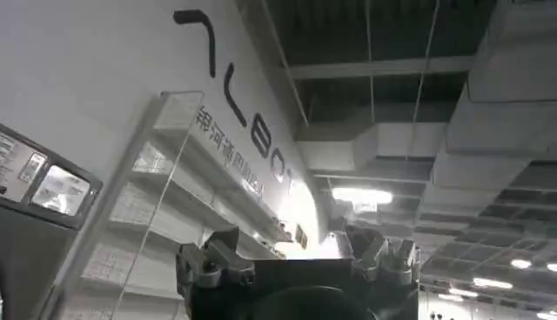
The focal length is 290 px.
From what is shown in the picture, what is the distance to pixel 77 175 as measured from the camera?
64.9cm

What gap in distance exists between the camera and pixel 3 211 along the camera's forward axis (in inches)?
20.75

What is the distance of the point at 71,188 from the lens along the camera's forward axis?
2.101 feet

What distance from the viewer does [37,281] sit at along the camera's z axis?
58.8 cm

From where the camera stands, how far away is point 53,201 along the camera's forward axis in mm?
605

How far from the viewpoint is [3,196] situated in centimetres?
52.5

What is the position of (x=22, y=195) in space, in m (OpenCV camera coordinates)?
(-0.509, 0.061, 0.552)

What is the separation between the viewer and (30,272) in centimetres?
57.5

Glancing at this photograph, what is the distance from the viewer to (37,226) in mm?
580

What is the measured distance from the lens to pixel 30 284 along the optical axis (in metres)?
0.576
